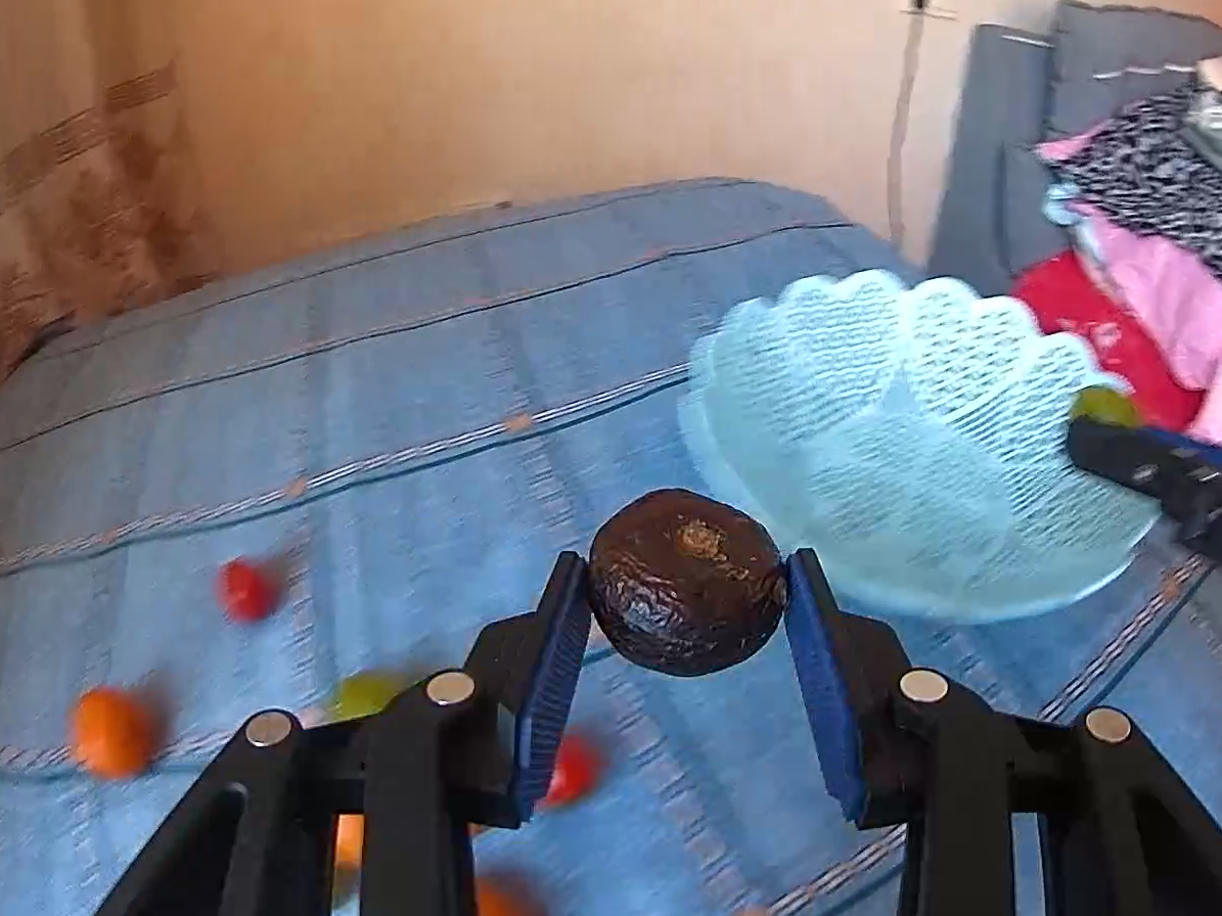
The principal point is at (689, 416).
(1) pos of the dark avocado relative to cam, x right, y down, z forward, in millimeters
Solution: (1, 32, 109)
